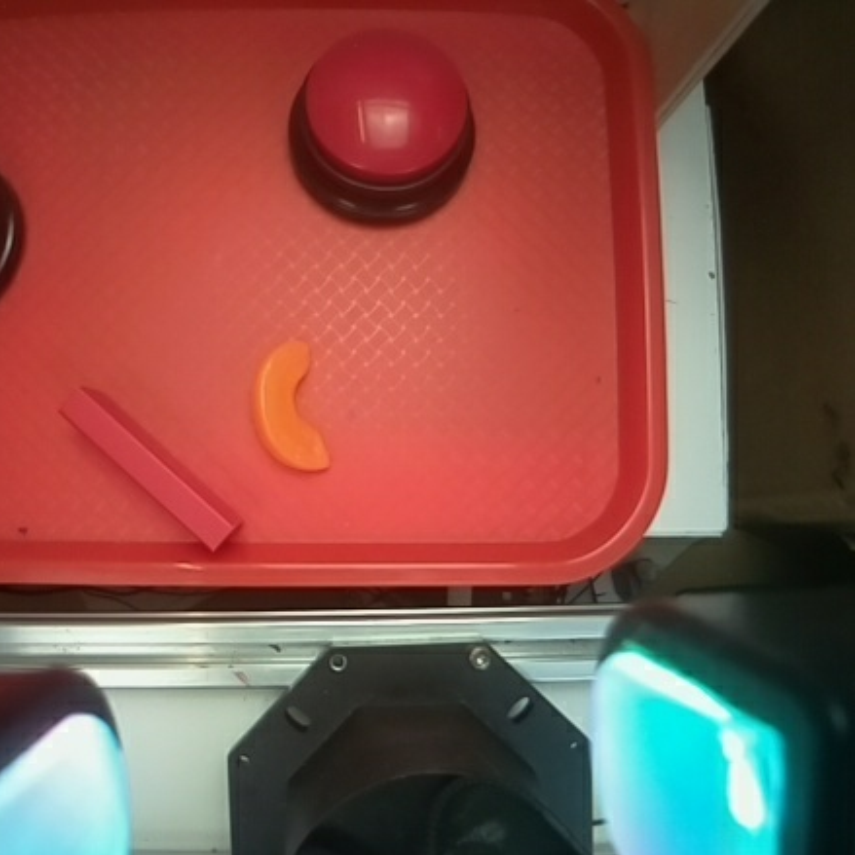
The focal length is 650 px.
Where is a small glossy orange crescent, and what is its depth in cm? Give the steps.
Pixel: (291, 406)
Edge pixels: (276, 350), (298, 470)
Size in pixels = sqrt((298 - 276)^2 + (470 - 350)^2) = 122 px
Real size: about 5.6 cm
Distance from the camera = focal length * real size / size in pixels = 650 * 5.6 / 122 = 29.8 cm
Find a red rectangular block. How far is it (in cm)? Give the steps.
Pixel: (148, 468)
Edge pixels: (73, 393), (229, 537)
Size in pixels = sqrt((229 - 73)^2 + (537 - 393)^2) = 212 px
Real size: about 9.0 cm
Distance from the camera = focal length * real size / size in pixels = 650 * 9.0 / 212 = 27.6 cm
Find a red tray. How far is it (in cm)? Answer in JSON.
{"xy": [589, 291], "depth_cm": 30.7}
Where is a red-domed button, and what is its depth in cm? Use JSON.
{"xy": [380, 119], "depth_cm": 27.3}
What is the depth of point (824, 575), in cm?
31.8
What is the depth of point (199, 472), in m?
0.297
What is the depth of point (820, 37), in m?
0.285
